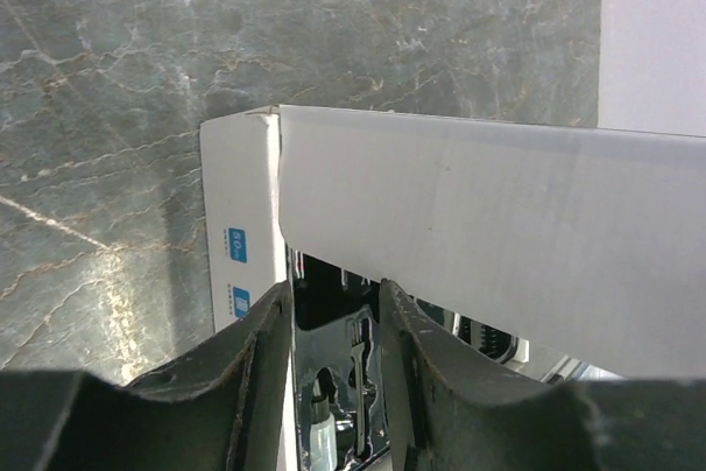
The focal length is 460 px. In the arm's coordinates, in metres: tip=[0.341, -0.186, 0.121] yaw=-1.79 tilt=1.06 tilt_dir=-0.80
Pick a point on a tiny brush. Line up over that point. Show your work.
Tiny brush: pixel (361, 356)
Spot straight below the gripper: (181, 262)
Gap right in the picture ≈ 0.081 m
Gap up in the picture ≈ -0.056 m
Picture right, in the arm's axes = (cos(yaw), sin(yaw)) = (cos(-1.79), sin(-1.79)) = (-0.217, -0.976)
Picture up, in the arm's axes = (-sin(yaw), cos(yaw)) = (0.976, -0.217)
Move = gap right · picture right + gap up · picture up = 0.081 · (-0.217, -0.976) + (-0.056) · (0.976, -0.217) = (-0.072, -0.067) m
Goal = tip + move = (0.341, -0.186) + (-0.072, -0.067) = (0.269, -0.253) m
Length of the move = √((-0.072)² + (-0.067)²) = 0.098 m
Lined up to begin with (within 0.02 m)? 0.098 ≥ 0.02, so no
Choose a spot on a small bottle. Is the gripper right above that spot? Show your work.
Small bottle: pixel (323, 436)
Spot straight below the gripper: (181, 262)
Gap right in the picture ≈ 0.052 m
Gap up in the picture ≈ -0.093 m
Picture right, in the arm's axes = (cos(yaw), sin(yaw)) = (cos(-1.79), sin(-1.79)) = (-0.217, -0.976)
Picture up, in the arm's axes = (-sin(yaw), cos(yaw)) = (0.976, -0.217)
Move = gap right · picture right + gap up · picture up = 0.052 · (-0.217, -0.976) + (-0.093) · (0.976, -0.217) = (-0.102, -0.031) m
Goal = tip + move = (0.341, -0.186) + (-0.102, -0.031) = (0.239, -0.217) m
Length of the move = √((-0.102)² + (-0.031)²) = 0.107 m
Lined up (within 0.02 m)? 0.107 ≥ 0.02, so no
